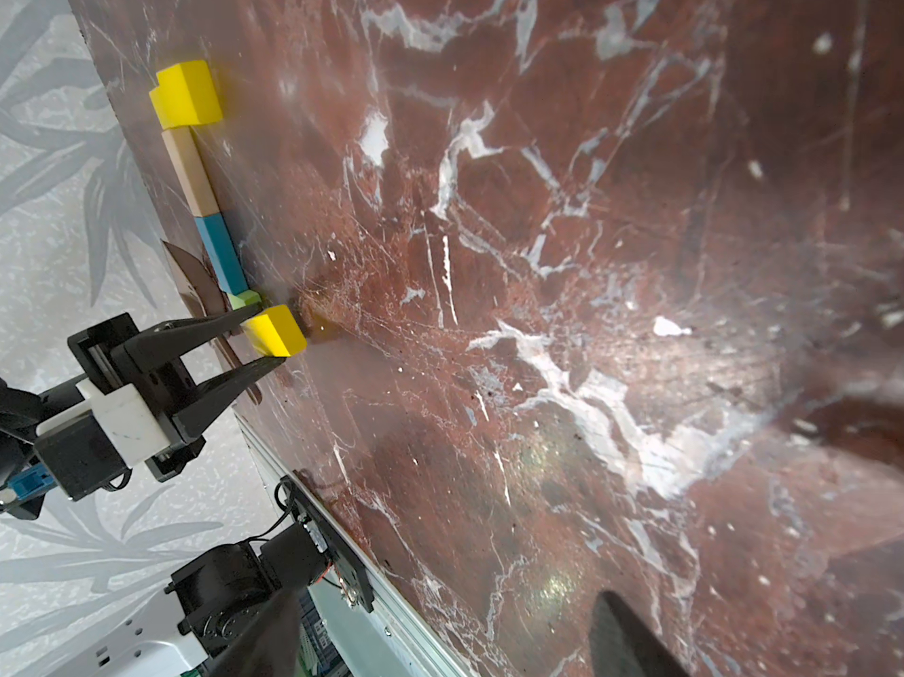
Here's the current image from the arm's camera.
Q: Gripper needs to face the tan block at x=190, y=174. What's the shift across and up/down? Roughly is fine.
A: Left 192 millimeters, up 43 millimeters
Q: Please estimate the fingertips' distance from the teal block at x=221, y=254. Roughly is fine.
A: 345 millimeters
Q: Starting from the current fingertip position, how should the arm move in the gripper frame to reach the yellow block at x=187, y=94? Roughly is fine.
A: Left 150 millimeters, up 92 millimeters, forward 233 millimeters
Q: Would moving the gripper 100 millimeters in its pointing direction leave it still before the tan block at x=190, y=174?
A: Yes
